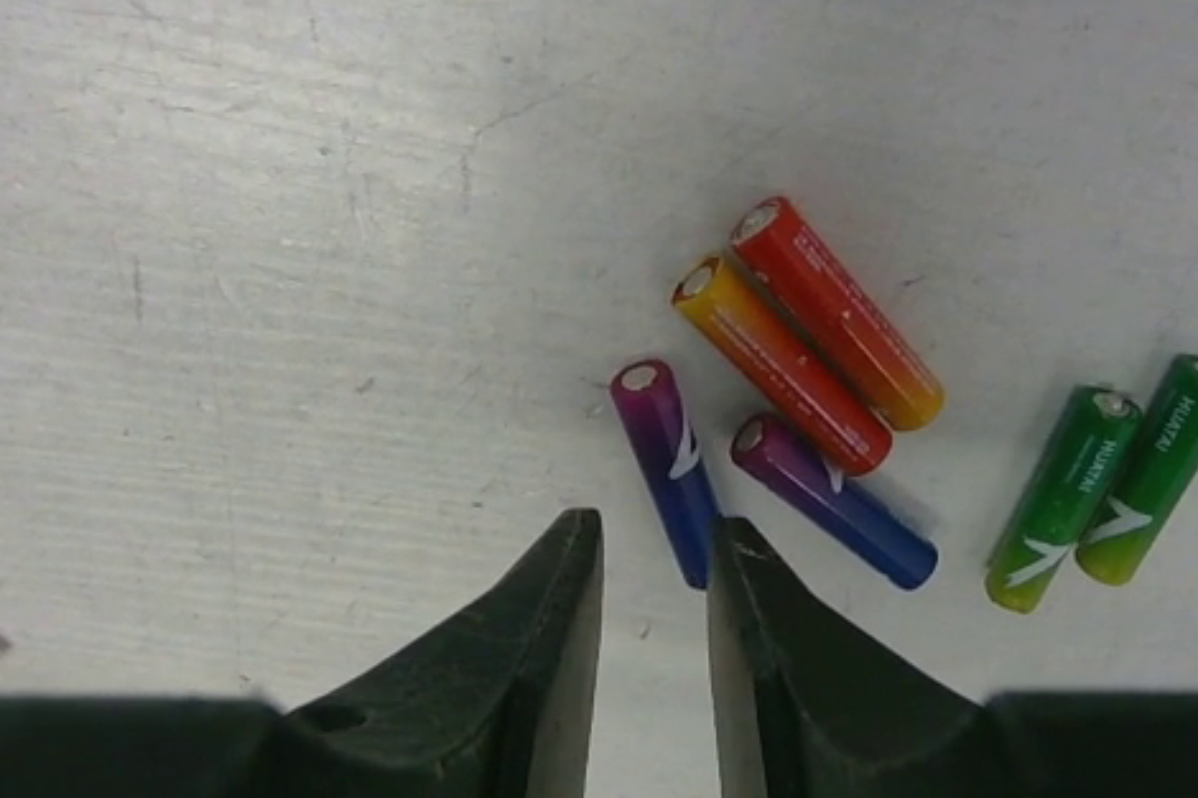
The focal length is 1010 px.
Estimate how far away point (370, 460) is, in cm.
16.8
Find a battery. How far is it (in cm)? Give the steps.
Pixel: (1087, 449)
Edge pixels: (1027, 483), (1091, 514)
Apparent span = √((1091 - 1027)² + (514 - 483)²) = 71 px
Real span ≈ 1.1 cm
Depth = focal length × real span / apparent span = 1010 × 1.1 / 71 = 15.6 cm
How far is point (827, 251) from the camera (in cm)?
14.2
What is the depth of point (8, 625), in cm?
18.7
